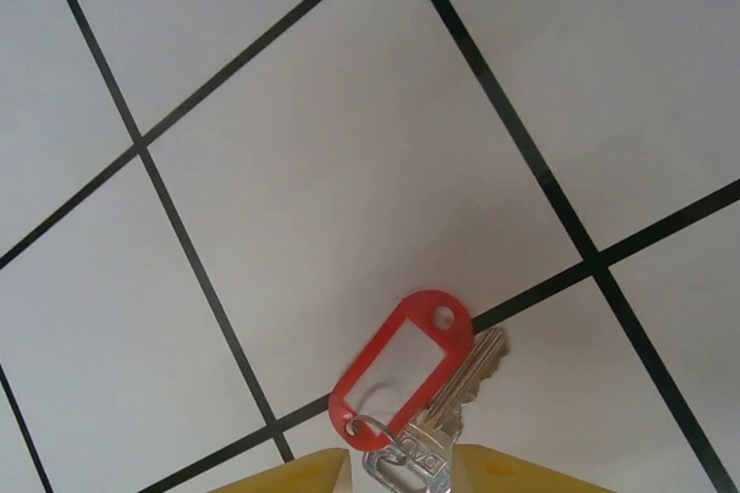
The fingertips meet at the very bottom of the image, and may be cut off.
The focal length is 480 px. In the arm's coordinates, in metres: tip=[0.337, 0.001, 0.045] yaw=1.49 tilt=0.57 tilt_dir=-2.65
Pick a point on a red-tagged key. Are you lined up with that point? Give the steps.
Red-tagged key: pixel (419, 348)
Where the gripper would land: (444, 424)
Offset right in the image: about -0.007 m
Offset up in the image: about 0.020 m
Image right, in the arm's axes = (cos(yaw), sin(yaw)) = (cos(1.49), sin(1.49)) = (0.081, 0.997)
Image up, in the arm's axes = (-sin(yaw), cos(yaw)) = (-0.997, 0.081)
Move = offset right * image right + offset up * image up = -0.007 * (0.081, 0.997) + 0.020 * (-0.997, 0.081) = (-0.021, -0.005) m
New position = tip + move = (0.337, 0.001) + (-0.021, -0.005) = (0.316, -0.004) m
Distance to move = sqrt((-0.021)^2 + (-0.005)^2) = 0.022 m
Lined up (within 0.02 m)? 0.022 >= 0.02, so no
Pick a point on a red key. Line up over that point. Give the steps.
Red key: pixel (432, 311)
Where the gripper would land: (444, 424)
Offset right in the image: about -0.002 m
Offset up in the image: about 0.029 m
Image right, in the arm's axes = (cos(yaw), sin(yaw)) = (cos(1.49), sin(1.49)) = (0.081, 0.997)
Image up, in the arm's axes = (-sin(yaw), cos(yaw)) = (-0.997, 0.081)
Move = offset right * image right + offset up * image up = -0.002 * (0.081, 0.997) + 0.029 * (-0.997, 0.081) = (-0.029, 0.000) m
New position = tip + move = (0.337, 0.001) + (-0.029, 0.000) = (0.308, 0.001) m
Distance to move = sqrt((-0.029)^2 + 0.000^2) = 0.029 m
Lined up before the move (within 0.02 m)? 0.029 >= 0.02, so no
